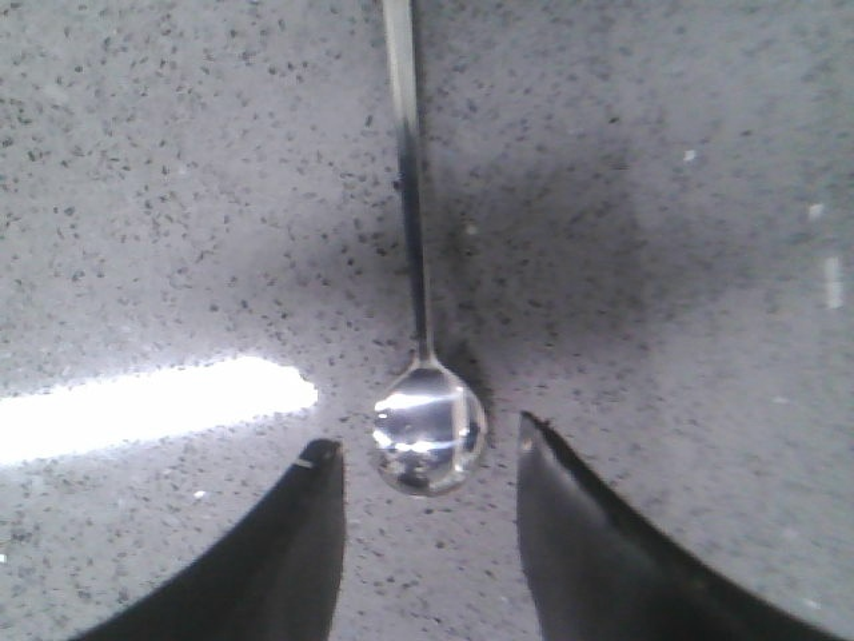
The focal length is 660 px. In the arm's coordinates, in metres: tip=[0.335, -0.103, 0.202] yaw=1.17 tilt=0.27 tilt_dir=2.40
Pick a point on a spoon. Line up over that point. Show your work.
Spoon: pixel (431, 419)
Where the gripper would land: (410, 375)
Gap right in the picture ≈ 0.006 m
Gap up in the picture ≈ -0.015 m
Picture right, in the arm's axes = (cos(yaw), sin(yaw)) = (cos(1.17), sin(1.17)) = (0.390, 0.921)
Picture up, in the arm's axes = (-sin(yaw), cos(yaw)) = (-0.921, 0.390)
Move = gap right × picture right + gap up × picture up = 0.006 × (0.390, 0.921) + (-0.015) × (-0.921, 0.390) = (0.016, 0.000) m
Goal = tip + move = (0.335, -0.103) + (0.016, 0.000) = (0.351, -0.103) m
Distance to move = √(0.016² + 0.000²) = 0.016 m
Already lined up (within 0.02 m)? 0.016 < 0.02, so yes
